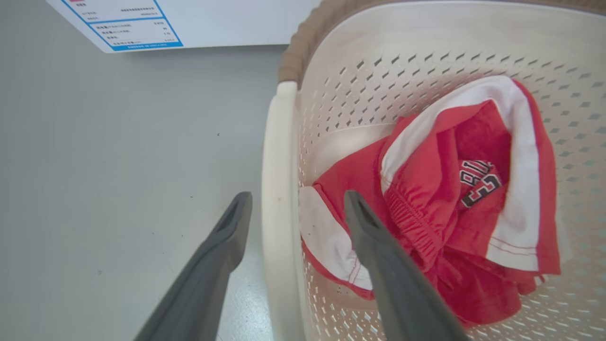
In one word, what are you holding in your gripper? Nothing
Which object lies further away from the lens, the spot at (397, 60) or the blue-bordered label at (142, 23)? blue-bordered label at (142, 23)
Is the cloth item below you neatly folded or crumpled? Crumpled
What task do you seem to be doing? I seem to be handling a red and white garment in a laundry basket, either picking it up or having just dropped it in.
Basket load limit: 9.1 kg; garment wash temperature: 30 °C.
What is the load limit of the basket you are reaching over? 9.1 kg
